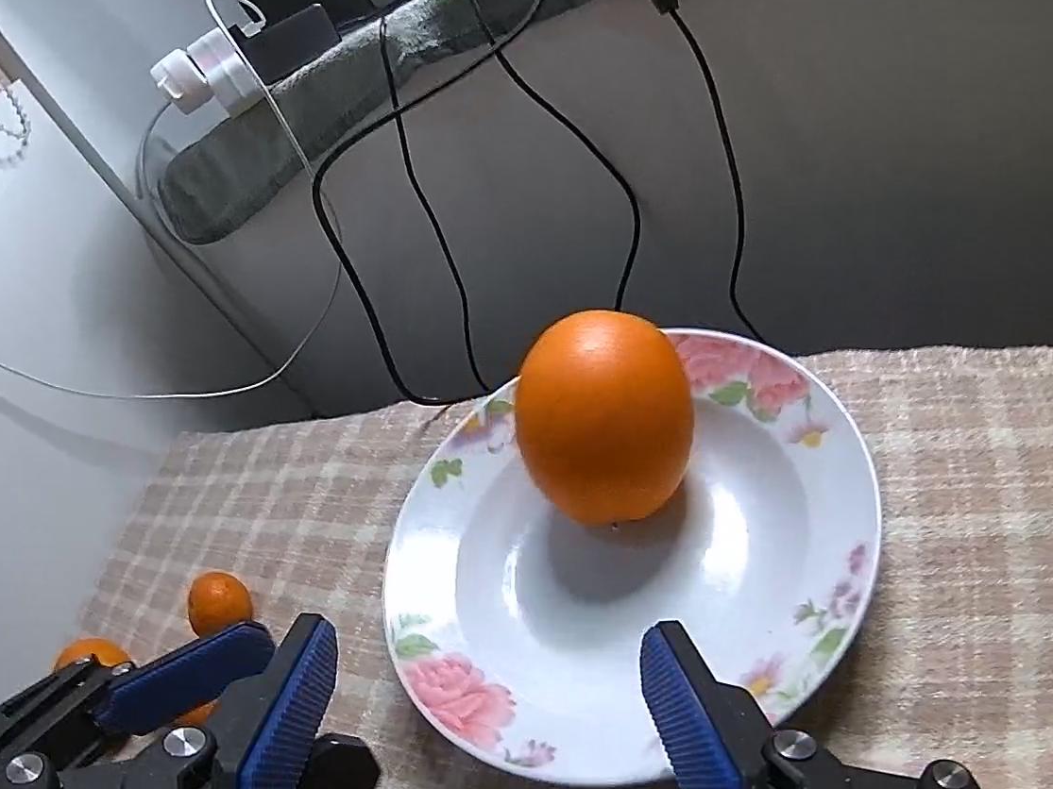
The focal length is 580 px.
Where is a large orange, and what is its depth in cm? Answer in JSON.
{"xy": [602, 393], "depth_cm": 17.8}
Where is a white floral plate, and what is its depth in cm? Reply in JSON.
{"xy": [518, 614], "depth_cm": 21.3}
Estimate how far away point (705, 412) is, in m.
0.21
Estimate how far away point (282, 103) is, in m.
0.32
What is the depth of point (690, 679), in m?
0.09
